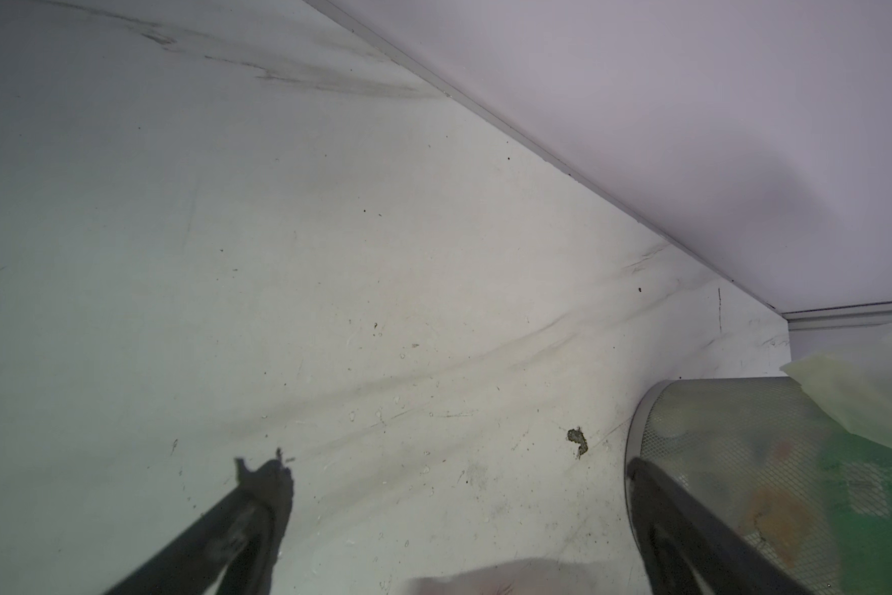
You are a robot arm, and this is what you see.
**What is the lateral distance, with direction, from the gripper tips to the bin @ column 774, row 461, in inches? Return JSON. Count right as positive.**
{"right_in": 10.2}

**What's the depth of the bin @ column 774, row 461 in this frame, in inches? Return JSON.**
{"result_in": 11.1}

